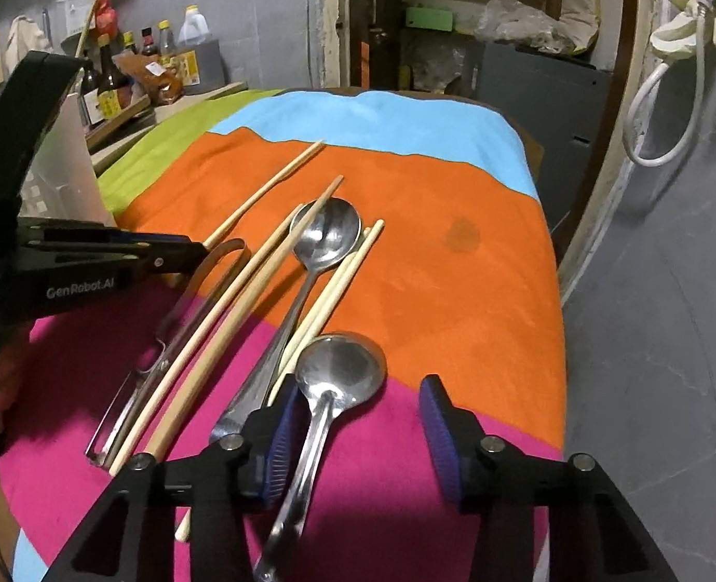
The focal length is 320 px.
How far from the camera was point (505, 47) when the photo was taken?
26.76 inches

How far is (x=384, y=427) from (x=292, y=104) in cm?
38.4

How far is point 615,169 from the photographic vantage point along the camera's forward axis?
53.9 centimetres

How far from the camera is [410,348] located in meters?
0.132

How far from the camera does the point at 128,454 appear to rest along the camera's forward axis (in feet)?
0.309

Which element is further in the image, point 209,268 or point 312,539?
point 209,268

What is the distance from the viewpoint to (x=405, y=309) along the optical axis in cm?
14.9

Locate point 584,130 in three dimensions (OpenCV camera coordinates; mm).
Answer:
(766, -551, 778)

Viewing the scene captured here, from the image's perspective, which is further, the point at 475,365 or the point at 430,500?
the point at 475,365

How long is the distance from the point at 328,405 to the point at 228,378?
4.6 centimetres

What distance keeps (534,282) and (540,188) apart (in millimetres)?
1067

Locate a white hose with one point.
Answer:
(700, 76)

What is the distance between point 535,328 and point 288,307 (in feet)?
0.406

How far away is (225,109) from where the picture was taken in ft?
1.264

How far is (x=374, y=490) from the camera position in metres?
0.093

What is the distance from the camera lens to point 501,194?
21.7cm

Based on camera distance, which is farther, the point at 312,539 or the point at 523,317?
the point at 523,317

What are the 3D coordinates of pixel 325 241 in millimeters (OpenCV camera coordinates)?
(-18, -27, 174)
